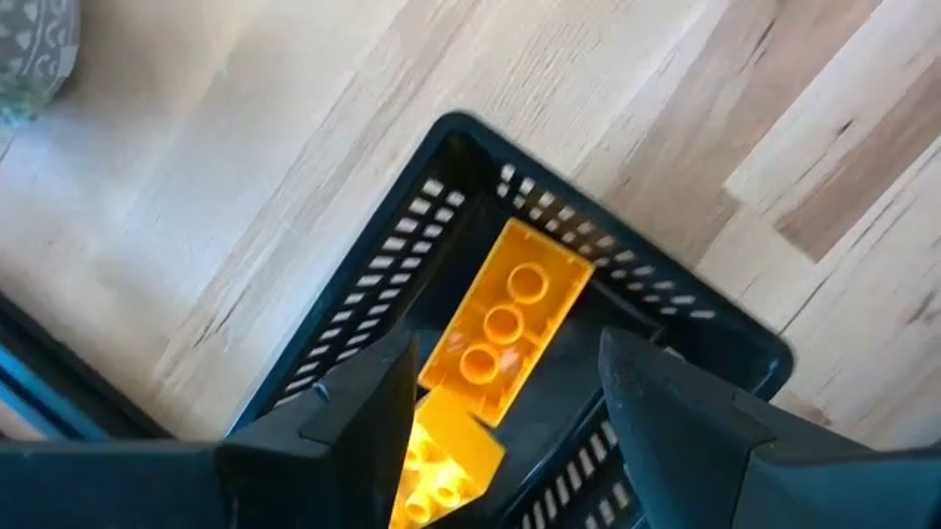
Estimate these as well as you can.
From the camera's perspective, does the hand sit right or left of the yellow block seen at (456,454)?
right

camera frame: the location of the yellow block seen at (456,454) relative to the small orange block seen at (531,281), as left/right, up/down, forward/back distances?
left 24 millimeters; down 53 millimeters; back 12 millimeters

